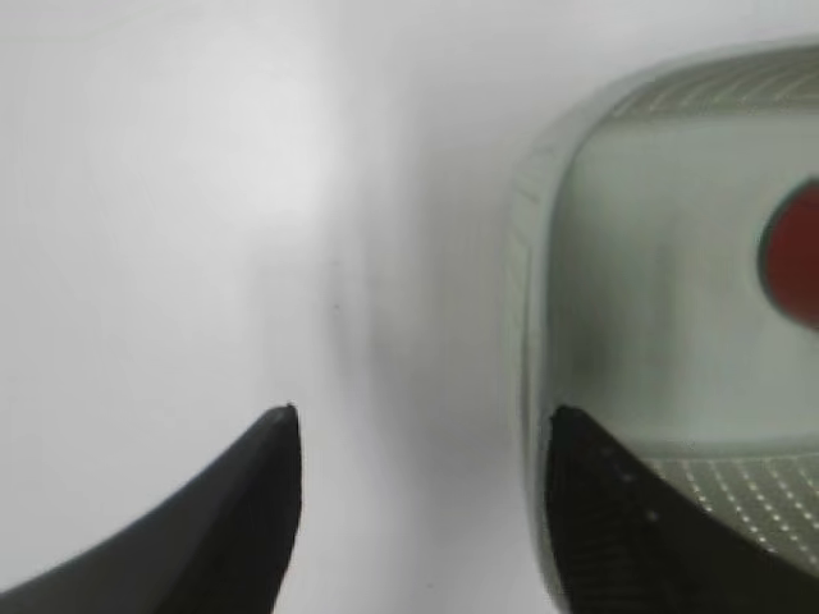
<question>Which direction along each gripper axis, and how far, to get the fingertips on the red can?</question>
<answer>131 mm to the right, 6 mm up and 110 mm forward.</answer>
